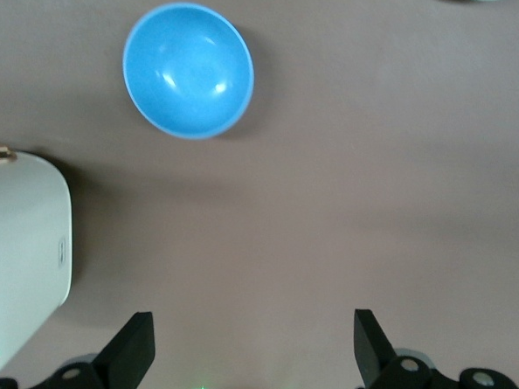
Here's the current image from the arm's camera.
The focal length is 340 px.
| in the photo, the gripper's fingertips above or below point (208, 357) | Above |
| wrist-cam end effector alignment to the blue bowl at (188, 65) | Left: 0.095 m, up: 0.187 m |
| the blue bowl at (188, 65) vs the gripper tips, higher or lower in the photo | Higher |
